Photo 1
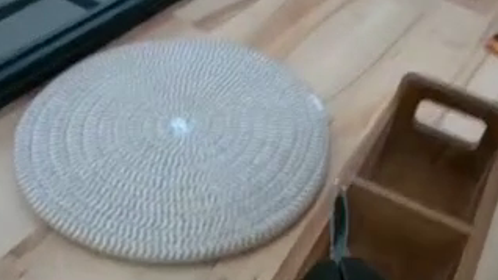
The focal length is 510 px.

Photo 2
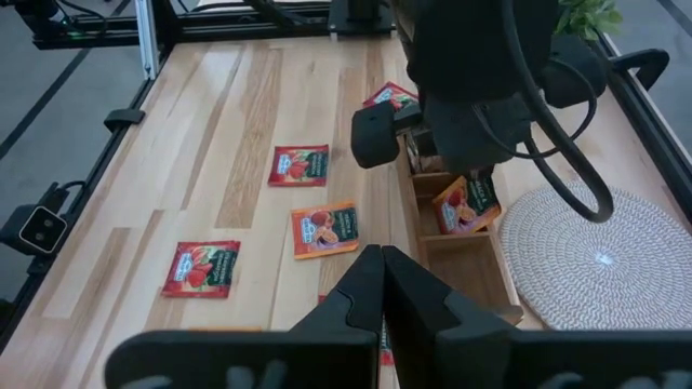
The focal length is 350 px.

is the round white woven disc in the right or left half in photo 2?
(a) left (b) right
b
